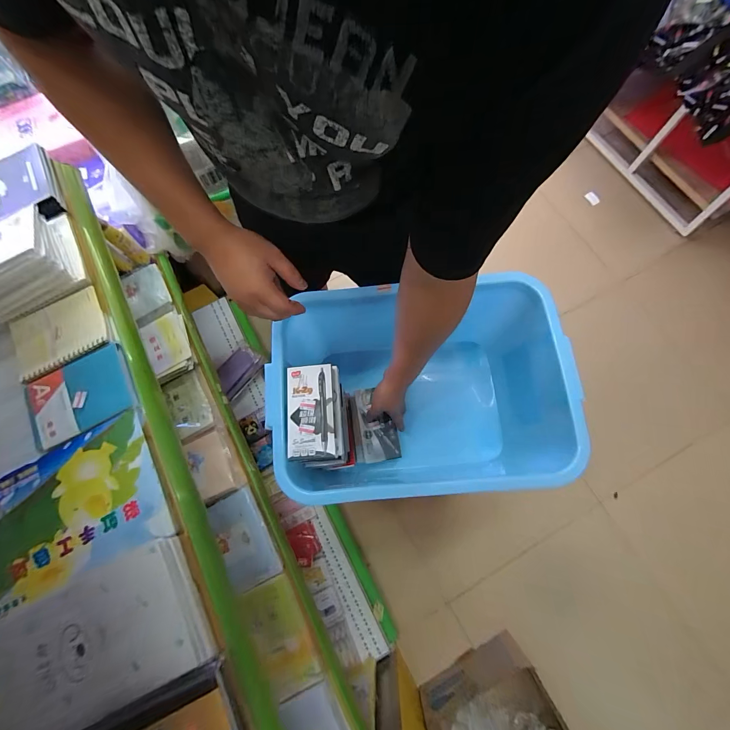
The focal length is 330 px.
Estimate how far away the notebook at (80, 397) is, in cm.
47.9
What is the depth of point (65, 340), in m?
0.507
